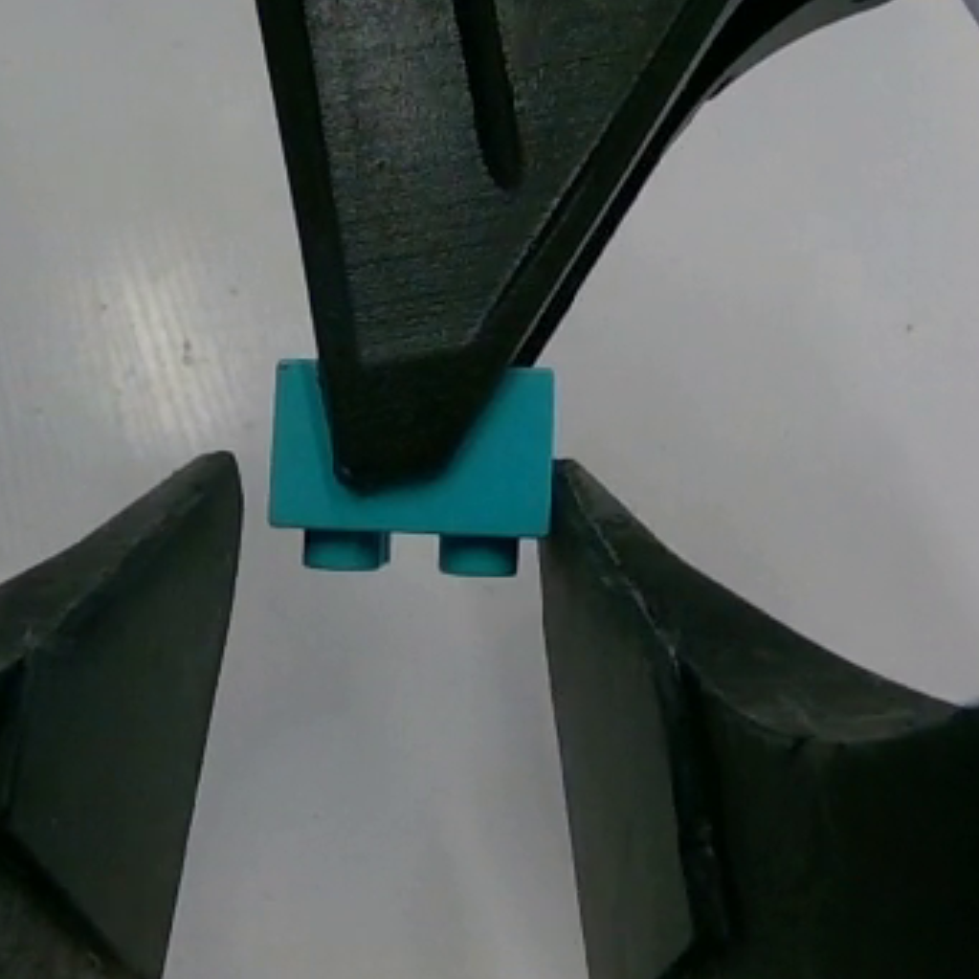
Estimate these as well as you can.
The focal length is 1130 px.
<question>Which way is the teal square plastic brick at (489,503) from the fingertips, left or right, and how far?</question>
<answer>right by 0.013 m</answer>
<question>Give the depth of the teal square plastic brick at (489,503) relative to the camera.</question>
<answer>0.129 m</answer>
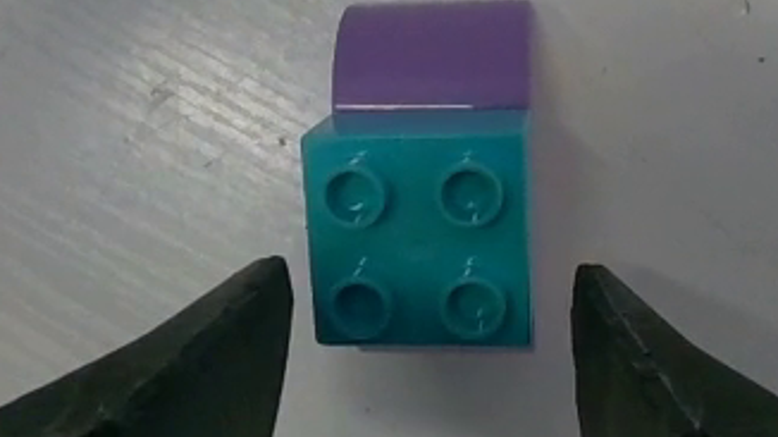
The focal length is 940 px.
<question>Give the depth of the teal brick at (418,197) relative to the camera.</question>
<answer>0.135 m</answer>
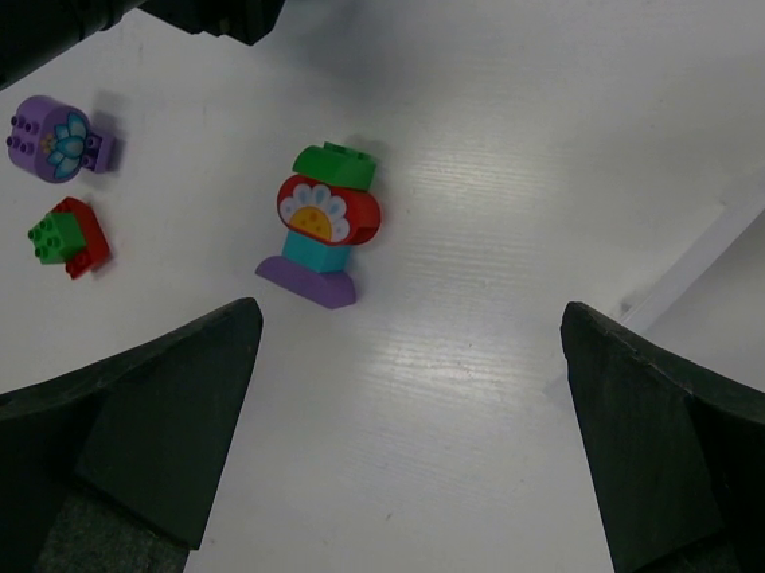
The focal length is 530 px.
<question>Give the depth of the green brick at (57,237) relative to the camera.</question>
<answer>0.414 m</answer>
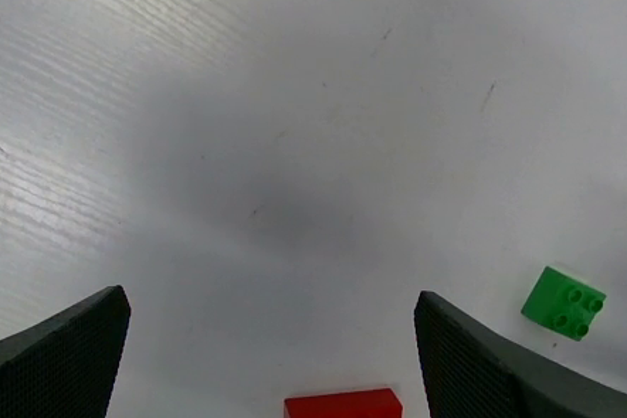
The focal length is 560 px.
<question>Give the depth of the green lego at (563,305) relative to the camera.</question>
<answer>0.311 m</answer>
